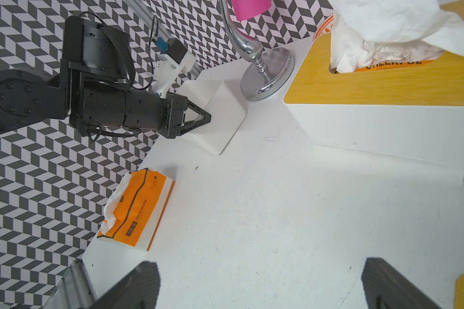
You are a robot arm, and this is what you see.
Swiping the orange pack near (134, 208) toward the gripper: right or left, from the camera's view?
Right

Which of right or left would make the claim 'the orange pack isn't on the gripper's ___' the truth, judging by the camera view?
Right

